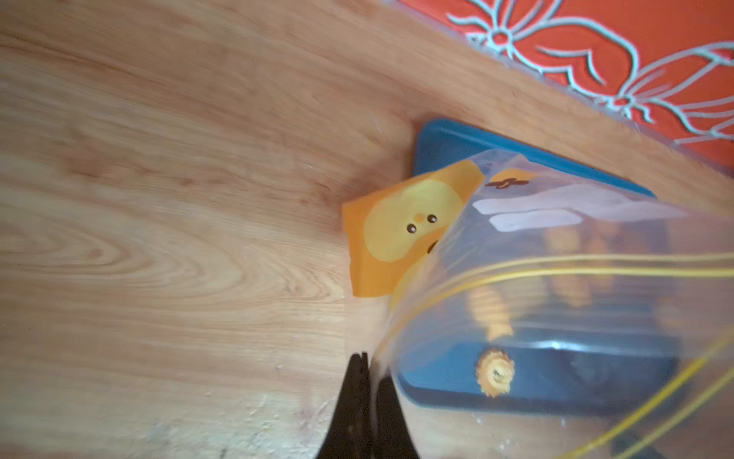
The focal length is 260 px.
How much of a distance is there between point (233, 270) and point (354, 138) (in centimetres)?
16.2

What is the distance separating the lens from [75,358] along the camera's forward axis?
0.175m

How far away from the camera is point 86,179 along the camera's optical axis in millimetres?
197

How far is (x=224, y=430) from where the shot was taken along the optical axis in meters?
0.189

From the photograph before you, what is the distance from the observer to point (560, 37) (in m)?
0.342

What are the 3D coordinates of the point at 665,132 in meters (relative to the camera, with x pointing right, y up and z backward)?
(0.505, 0.144, -0.440)

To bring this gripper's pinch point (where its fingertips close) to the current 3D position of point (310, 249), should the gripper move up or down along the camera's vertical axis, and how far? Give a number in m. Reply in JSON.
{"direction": "up", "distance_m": 0.027}

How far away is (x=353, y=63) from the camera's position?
0.285 m

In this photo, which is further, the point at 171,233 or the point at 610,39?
the point at 610,39

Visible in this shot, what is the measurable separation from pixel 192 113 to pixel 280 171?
3.47 inches

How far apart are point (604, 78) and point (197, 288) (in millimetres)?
570

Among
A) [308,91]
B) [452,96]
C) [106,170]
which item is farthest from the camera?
[452,96]

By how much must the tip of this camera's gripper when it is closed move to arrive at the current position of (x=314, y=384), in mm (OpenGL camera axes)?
(-47, -75, -116)

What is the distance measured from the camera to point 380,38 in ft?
0.992

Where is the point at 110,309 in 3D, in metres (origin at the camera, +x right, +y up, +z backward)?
(-0.188, -0.059, -0.185)

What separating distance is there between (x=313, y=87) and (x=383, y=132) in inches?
3.32

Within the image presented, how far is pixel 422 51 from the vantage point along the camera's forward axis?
1.036 ft

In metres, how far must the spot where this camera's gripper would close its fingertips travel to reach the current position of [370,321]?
0.142

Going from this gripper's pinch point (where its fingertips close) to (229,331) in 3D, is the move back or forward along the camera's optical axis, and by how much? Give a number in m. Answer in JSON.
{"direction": "forward", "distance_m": 0.107}

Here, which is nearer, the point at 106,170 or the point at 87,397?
the point at 87,397

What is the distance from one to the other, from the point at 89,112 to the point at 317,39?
21.0 centimetres

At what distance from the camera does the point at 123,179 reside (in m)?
0.203

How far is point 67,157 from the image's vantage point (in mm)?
196

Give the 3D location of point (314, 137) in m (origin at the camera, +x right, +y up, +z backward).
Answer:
(-0.057, 0.078, -0.254)

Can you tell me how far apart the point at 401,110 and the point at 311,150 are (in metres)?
0.112

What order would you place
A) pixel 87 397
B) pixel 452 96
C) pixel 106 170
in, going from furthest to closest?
pixel 452 96, pixel 106 170, pixel 87 397
